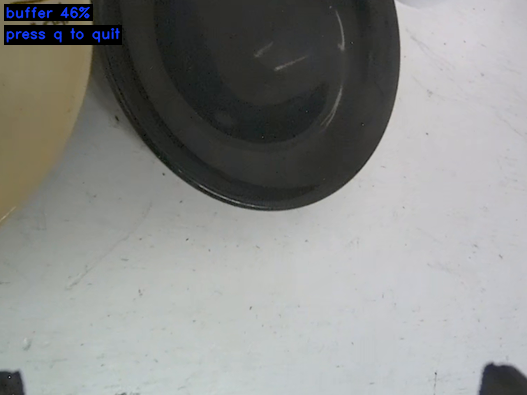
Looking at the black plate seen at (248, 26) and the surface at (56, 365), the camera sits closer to the surface at (56, 365).
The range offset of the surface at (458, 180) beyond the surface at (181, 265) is 9 centimeters.
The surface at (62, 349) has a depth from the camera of 17 centimeters.
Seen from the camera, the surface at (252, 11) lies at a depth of 20 centimeters.
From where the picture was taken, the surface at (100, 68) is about 17 centimeters away.
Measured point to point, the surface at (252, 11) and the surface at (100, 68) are 7 centimeters apart.
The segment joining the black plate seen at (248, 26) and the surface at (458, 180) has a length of 16 centimeters.
